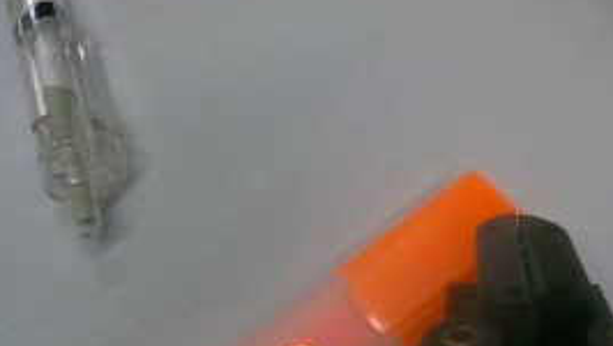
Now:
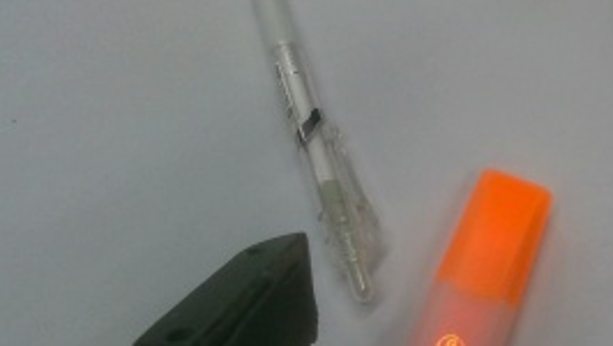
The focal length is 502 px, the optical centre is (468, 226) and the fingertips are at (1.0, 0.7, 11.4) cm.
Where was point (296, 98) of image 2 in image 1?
out of view
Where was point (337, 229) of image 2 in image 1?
[55, 143]
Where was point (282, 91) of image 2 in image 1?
out of view
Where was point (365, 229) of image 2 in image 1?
[101, 149]
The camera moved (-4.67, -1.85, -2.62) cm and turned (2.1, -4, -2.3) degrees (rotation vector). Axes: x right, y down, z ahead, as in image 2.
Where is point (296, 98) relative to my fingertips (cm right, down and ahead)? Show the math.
Match in image 1: out of view, so can't triangulate
Estimated depth ≈ 16.5 cm
Right of the camera = (x - centre x) * depth / focal length = (296 - 468) * 16.5 / 502 = -5.7 cm
Down from the camera = (y - centre y) * depth / focal length = (98 - 226) * 16.5 / 502 = -4.2 cm
Offset = (right, down, depth) - fingertips = (-5.7, -4.2, 16.5) - (1.0, 0.7, 11.4) = (-6.7, -4.9, 5.1) cm
Between the fingers? no
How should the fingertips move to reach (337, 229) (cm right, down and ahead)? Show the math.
Match in image 1: (55, 143)
Lens distortion: small
With the camera's turn undone = (55, 143) rotated by (-2.1, 4, 2.3) degrees = (116, 151)
Parallax in x = 116 - 337 = -221 px
Pixels from centre = 116 - 468 = -352 px
Depth = (focal length * move right - pixels from centre * move ahead) / parallax = (502 * (-4.67) - (-352) * (-2.62)) / (-221) = (-2344.34 - 922.24) / (-221) = -3266.58 / (-221) = 14.8 cm
Right of the camera = (x - centre x) * depth / focal length = (337 - 468) * 14.8 / 502 = -3.9 cm
Down from the camera = (y - centre y) * depth / focal length = (229 - 226) * 14.8 / 502 = 0.1 cm
Offset = (right, down, depth) - fingertips = (-3.9, 0.1, 14.8) - (1.0, 0.7, 11.4) = (-4.9, -0.6, 3.4) cm
Between the fingers? no
